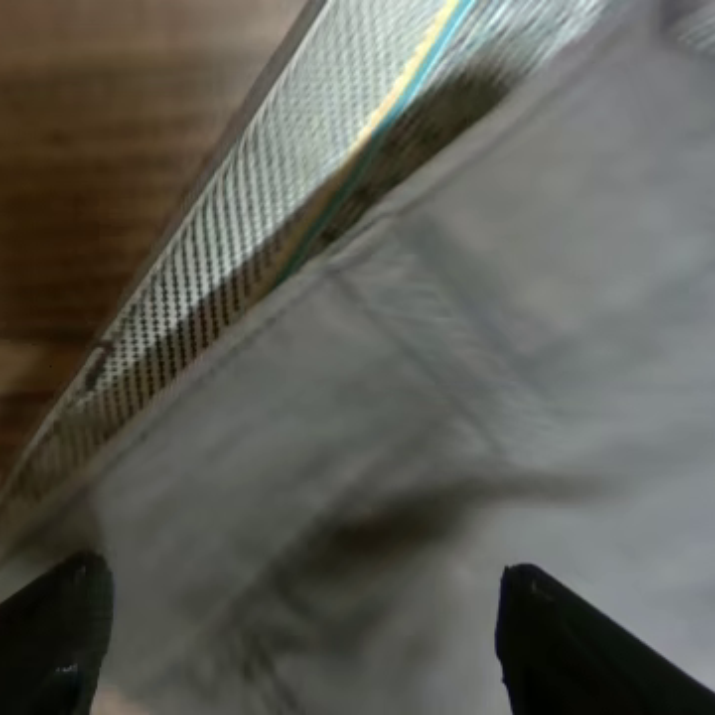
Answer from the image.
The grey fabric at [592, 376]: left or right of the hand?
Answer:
right
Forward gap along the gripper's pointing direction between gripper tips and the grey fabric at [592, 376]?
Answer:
0.055 m
